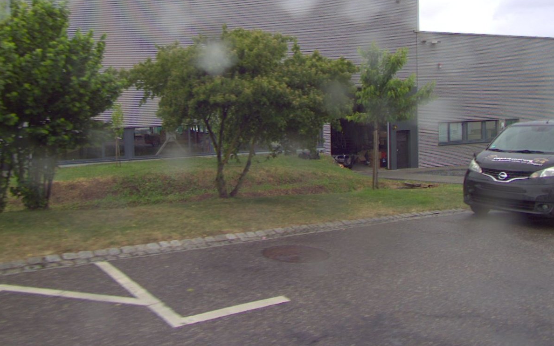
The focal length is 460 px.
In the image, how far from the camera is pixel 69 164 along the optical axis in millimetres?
16396

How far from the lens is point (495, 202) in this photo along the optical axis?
27.7 feet

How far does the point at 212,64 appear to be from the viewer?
7.76 m

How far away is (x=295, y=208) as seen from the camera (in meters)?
8.44

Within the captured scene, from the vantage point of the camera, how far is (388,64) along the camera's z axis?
10974 mm

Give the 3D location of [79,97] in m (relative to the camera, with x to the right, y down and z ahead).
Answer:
(-3.29, -1.20, 7.27)

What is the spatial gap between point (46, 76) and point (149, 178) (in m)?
8.03

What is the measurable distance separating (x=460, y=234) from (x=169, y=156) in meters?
12.8

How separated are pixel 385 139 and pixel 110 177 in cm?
1701

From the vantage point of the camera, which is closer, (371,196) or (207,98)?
(207,98)

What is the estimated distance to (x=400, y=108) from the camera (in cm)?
1133

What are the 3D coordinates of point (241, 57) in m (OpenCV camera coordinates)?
(-0.63, -1.96, 7.94)

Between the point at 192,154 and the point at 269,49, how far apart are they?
39.3 ft

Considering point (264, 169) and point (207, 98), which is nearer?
point (207, 98)

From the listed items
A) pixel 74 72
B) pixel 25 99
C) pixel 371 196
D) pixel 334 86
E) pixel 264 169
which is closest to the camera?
pixel 25 99

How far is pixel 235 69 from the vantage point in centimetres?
805

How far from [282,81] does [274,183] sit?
29.0ft

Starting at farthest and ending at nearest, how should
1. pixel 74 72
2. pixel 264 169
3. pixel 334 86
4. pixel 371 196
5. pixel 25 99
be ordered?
pixel 264 169 > pixel 371 196 > pixel 334 86 > pixel 74 72 > pixel 25 99

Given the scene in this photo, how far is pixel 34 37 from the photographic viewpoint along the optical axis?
707 centimetres

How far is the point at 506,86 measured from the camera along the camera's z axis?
30701mm

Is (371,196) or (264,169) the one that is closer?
(371,196)

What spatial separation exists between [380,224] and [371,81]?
4718mm

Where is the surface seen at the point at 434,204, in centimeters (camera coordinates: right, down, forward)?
(319, 59, 992)
